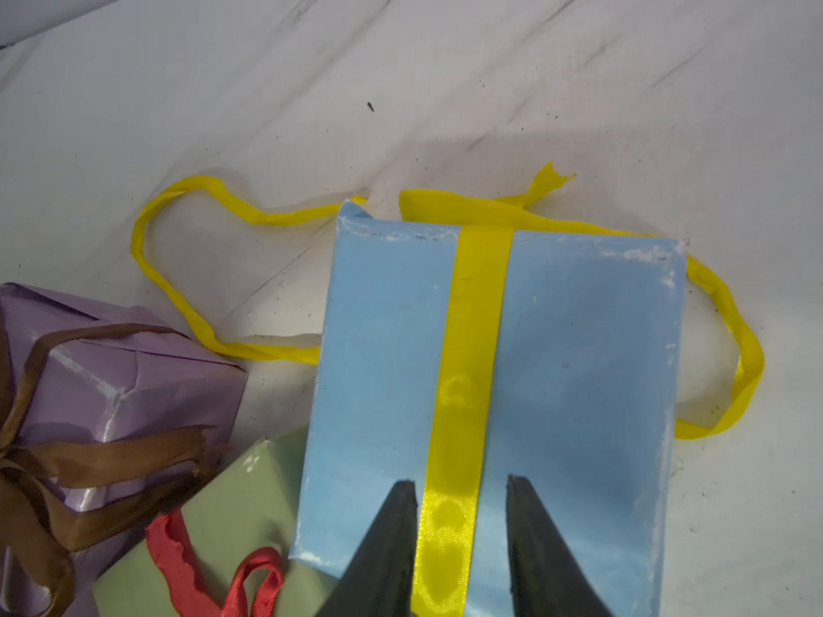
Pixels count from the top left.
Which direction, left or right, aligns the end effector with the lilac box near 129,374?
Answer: Left, as far as I can tell.
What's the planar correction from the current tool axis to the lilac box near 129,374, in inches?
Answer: Go 6.7 inches to the left and 0.9 inches down.
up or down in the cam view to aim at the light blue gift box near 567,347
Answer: Camera frame says up.
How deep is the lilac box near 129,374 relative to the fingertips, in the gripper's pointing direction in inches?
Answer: Around 3.2 inches to go.
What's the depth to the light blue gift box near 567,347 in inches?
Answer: Close to 4.4 inches.
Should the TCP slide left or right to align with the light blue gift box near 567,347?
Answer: Pretty sure it's right.
